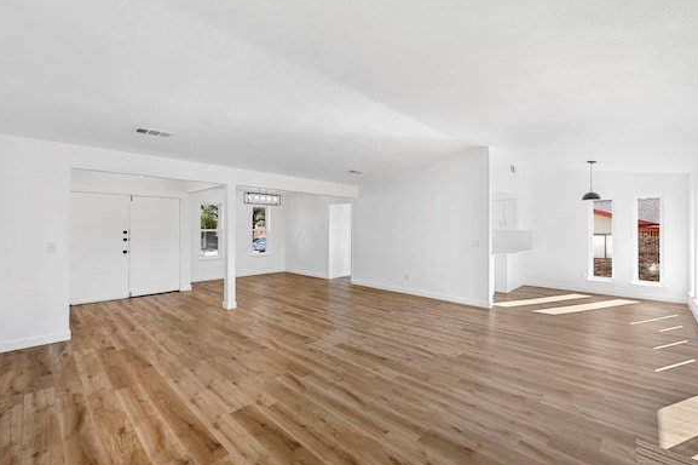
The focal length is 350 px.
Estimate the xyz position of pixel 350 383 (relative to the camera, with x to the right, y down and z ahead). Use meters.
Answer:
(0.01, 1.35, 3.14)

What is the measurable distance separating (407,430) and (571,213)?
7130 millimetres

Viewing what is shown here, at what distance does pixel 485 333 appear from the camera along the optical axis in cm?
461

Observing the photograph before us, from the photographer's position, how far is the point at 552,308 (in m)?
6.10

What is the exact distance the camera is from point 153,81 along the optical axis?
2914 millimetres

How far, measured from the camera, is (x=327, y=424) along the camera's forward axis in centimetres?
249

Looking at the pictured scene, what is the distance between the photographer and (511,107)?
3466mm

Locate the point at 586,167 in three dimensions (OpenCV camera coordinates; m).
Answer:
(4.72, -1.30, 6.98)

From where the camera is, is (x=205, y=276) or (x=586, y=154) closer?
(x=586, y=154)

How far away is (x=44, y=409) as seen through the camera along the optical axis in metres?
2.67

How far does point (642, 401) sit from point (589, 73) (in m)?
2.62

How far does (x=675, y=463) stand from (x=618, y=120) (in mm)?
3684

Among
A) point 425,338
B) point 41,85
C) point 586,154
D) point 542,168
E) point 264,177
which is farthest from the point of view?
point 542,168

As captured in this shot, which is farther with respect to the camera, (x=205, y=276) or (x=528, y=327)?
(x=205, y=276)

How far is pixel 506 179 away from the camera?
6699 millimetres

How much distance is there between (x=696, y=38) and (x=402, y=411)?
119 inches

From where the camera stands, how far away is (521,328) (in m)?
4.84

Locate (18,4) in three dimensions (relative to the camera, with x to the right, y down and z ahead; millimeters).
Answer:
(-1814, -1252, 1846)

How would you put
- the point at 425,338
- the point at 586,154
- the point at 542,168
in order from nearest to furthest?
the point at 425,338 → the point at 586,154 → the point at 542,168

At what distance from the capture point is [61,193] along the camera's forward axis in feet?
14.0

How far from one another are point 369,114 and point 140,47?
7.88 ft

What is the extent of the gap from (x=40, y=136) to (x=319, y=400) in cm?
436

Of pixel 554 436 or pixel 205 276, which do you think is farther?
pixel 205 276
